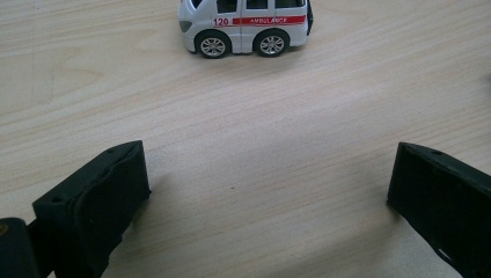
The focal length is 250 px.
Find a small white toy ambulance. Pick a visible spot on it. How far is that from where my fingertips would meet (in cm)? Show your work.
Where the fingertips would meet: pixel (266, 155), depth ~ 11.4 cm
Small white toy ambulance: pixel (237, 26), depth ~ 11.1 cm
Ahead = object depth - fingertip depth = 11.1 - 11.4 = -0.3 cm
Right of the fingertips ~ -1.3 cm
Down from the fingertips ~ -5.8 cm
Straight-line distance = sqrt(ahead**2 + right**2 + down**2) = sqrt((-0.3)**2 + (-1.3)**2 + (-5.8)**2) = 6.0 cm
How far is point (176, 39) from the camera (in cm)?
13.3
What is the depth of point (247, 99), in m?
0.12
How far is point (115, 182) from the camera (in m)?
0.07
